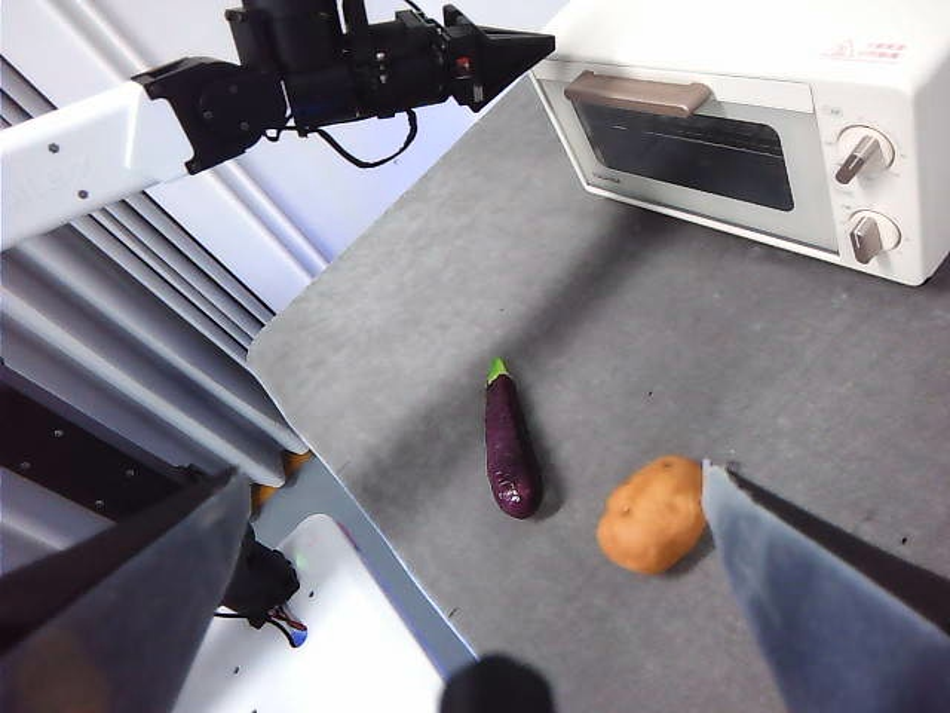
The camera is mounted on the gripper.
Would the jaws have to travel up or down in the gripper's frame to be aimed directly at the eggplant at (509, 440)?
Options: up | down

down

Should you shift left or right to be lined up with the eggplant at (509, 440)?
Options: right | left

right

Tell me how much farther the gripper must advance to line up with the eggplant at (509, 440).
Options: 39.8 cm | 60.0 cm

39.8 cm

